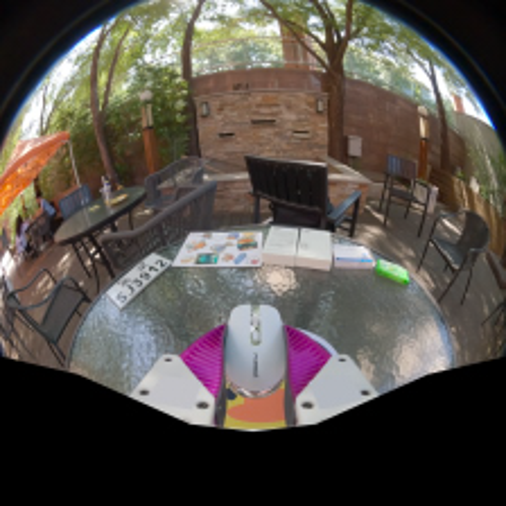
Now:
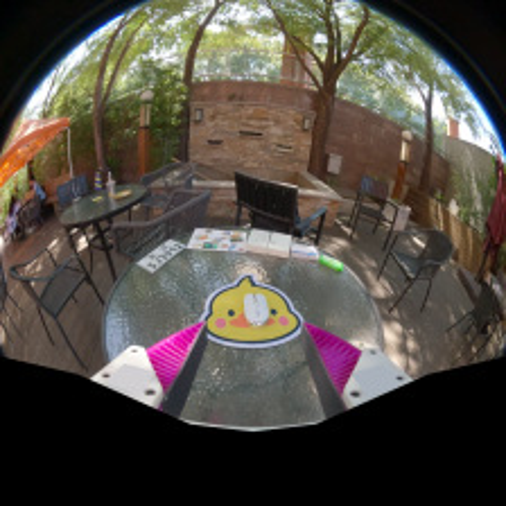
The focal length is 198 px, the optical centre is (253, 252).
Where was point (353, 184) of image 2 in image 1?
[376, 166]
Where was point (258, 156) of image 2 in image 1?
[274, 145]
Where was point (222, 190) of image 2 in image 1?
[238, 183]
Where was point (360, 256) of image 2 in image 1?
[396, 245]
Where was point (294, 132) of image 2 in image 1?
[309, 115]
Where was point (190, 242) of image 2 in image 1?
[179, 256]
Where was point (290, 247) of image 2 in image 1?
[332, 252]
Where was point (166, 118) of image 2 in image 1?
[170, 116]
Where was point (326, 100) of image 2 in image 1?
[336, 80]
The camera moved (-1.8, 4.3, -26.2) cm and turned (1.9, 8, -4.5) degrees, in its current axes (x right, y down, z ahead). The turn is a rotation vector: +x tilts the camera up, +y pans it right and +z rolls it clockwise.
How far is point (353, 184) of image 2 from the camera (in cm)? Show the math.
Same point in image 1: (376, 166)
Lens distortion: too large to triangulate
Estimated depth ≈ 439.4 cm
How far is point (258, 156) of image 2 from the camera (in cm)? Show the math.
Same point in image 1: (274, 145)
Lens distortion: too large to triangulate
Estimated depth ≈ 386.2 cm
